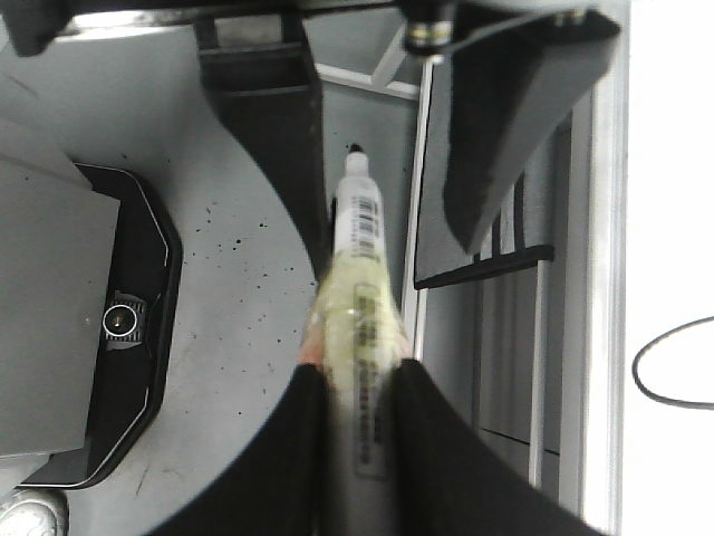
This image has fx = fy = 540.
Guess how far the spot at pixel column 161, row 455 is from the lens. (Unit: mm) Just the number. 986
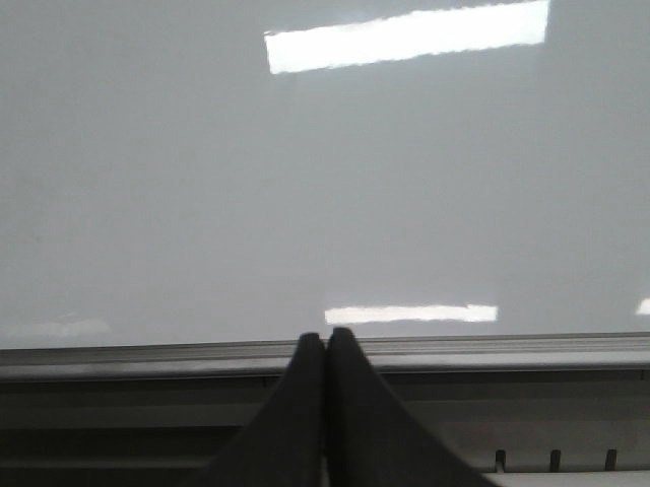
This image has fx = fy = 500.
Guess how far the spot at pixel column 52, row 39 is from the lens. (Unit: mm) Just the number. 390
